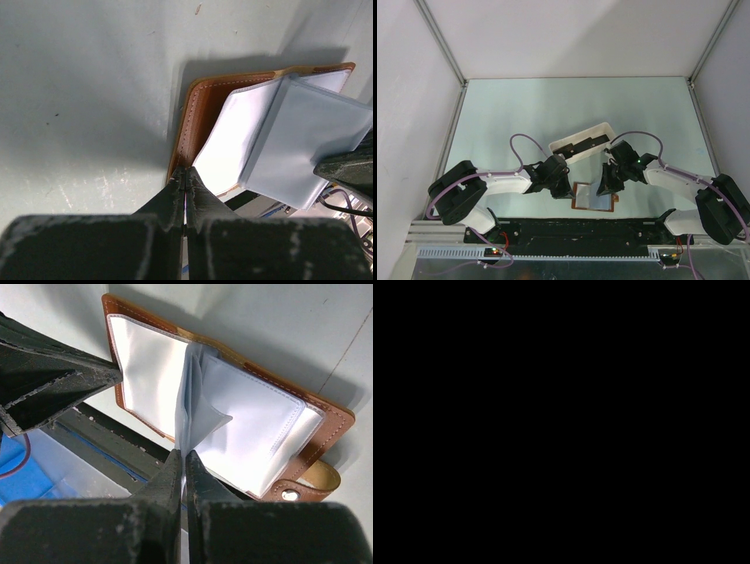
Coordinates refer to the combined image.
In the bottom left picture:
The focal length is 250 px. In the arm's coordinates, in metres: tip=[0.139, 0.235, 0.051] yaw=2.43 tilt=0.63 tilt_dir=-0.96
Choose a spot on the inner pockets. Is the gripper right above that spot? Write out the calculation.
Inner pockets: at (255, 430)
Going straight down, the gripper lands at: (217, 419)
Error right in the picture ≈ 0.029 m
Error up in the picture ≈ 0.015 m (measured parallel to the ground, though from here the point appears below the landing spot)
Picture right, in the arm's axes = (cos(yaw), sin(yaw)) = (cos(2.43), sin(2.43)) = (-0.757, 0.653)
Picture up, in the arm's axes = (-sin(yaw), cos(yaw)) = (-0.653, -0.757)
Move = error right * picture right + error up * picture up = 0.029 * (-0.757, 0.653) + 0.015 * (-0.653, -0.757) = (-0.032, 0.008) m
New position = tip + move = (0.139, 0.235) + (-0.032, 0.008) = (0.107, 0.243) m
Distance to move = sqrt((-0.032)^2 + 0.008^2) = 0.033 m
Lined up (within 0.02 m)? 0.033 >= 0.02, so no
